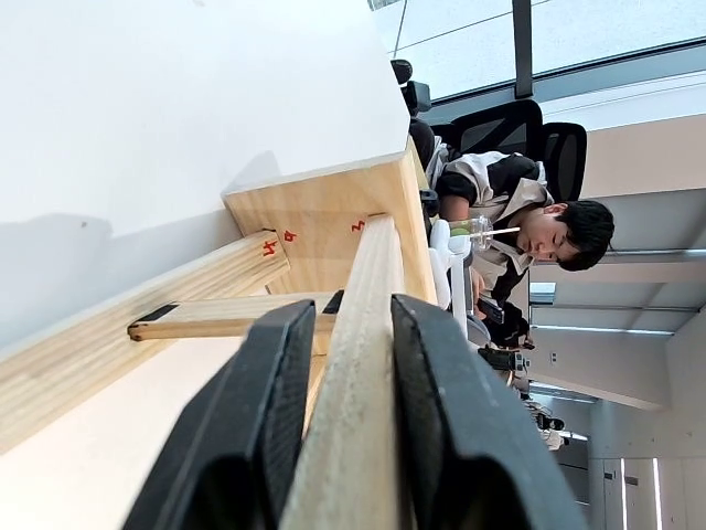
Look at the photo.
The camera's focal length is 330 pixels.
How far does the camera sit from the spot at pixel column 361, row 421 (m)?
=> 0.072 m.
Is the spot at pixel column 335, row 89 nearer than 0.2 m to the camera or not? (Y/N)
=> N.
